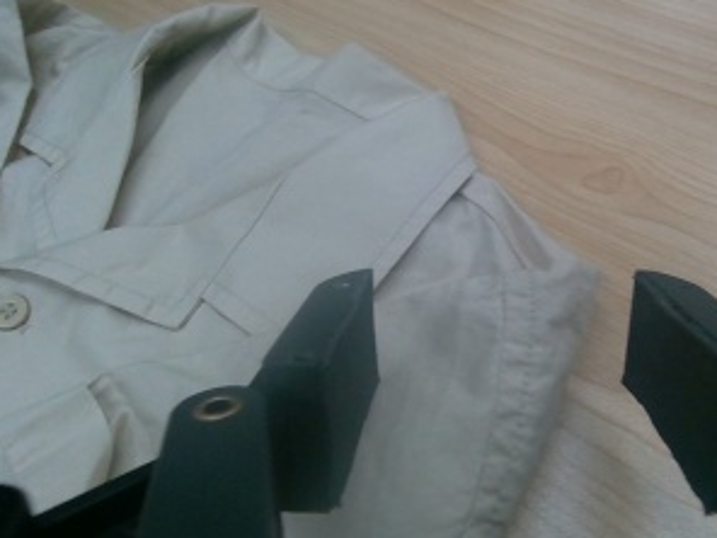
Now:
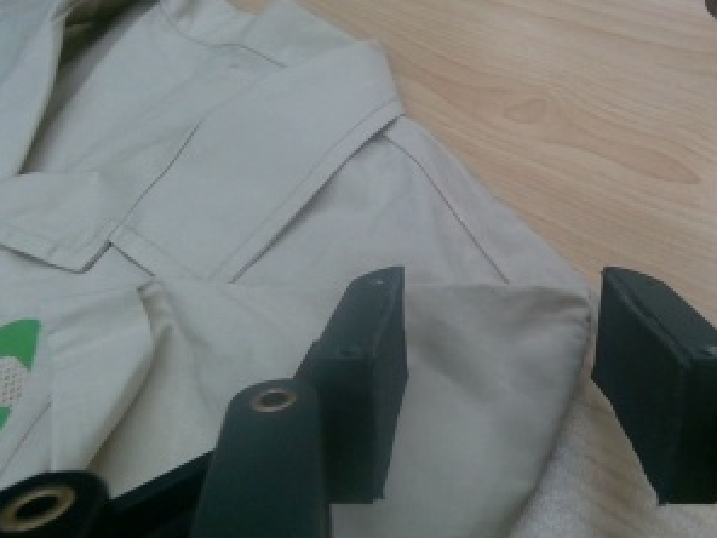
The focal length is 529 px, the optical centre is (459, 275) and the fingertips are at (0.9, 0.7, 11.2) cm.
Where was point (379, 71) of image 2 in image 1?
[451, 126]
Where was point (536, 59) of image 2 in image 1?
[609, 122]
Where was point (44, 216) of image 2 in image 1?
[138, 272]
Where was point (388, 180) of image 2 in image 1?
[469, 240]
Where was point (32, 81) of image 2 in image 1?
[116, 130]
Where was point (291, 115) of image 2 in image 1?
[373, 173]
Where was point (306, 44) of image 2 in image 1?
[375, 92]
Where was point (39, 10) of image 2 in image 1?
[119, 57]
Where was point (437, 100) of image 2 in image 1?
[513, 165]
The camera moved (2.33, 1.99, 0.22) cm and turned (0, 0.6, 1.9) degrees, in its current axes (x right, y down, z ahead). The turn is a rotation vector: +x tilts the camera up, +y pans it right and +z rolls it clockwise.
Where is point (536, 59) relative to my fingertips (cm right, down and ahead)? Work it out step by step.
In image 1: (609, 122)
Lens distortion: small
Without the rotation = (609, 122) rotated by (0, -0.6, -1.9) degrees = (598, 118)
Disparity in x = 598 - 536 = 62 px
Pixels from centre = 598 - 459 = 139 px
Depth = (focal length × move right - pixels from centre × move ahead) / disparity = (529 × 2.33 - 139 × 0.22) / 62 = (1232.57 - 30.58) / 62 = 1201.99 / 62 = 19.4 cm
Right of the camera = (x - centre x) × depth / focal length = (536 - 459) × 19.4 / 529 = 2.8 cm
Down from the camera = (y - centre y) × depth / focal length = (59 - 275) × 19.4 / 529 = -7.9 cm
From the fingertips = (right, down, depth) - fingertips = (2.8, -7.9, 19.4) - (0.9, 0.7, 11.2) = (1.9, -8.6, 8.2) cm
Between the fingers? no
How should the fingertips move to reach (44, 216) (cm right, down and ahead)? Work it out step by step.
In image 1: (138, 272)
Lens distortion: small
Without the rotation = (138, 272) rotated by (0, -0.6, -1.9) degrees = (130, 283)
Disparity in x = 130 - 44 = 86 px
Pixels from centre = 130 - 459 = -329 px
Depth = (focal length × move right - pixels from centre × move ahead) / disparity = (529 × 2.33 - (-329) × 0.22) / 86 = (1232.57 - (-72.38)) / 86 = 1304.95 / 86 = 15.2 cm
Right of the camera ≈ -12.1 cm
Down from the camera ≈ -1.7 cm
From the fingertips = (right, down, depth) - fingertips = (-12.1, -1.7, 15.2) - (0.9, 0.7, 11.2) = (-13.0, -2.4, 4.0) cm
Between the fingers? no
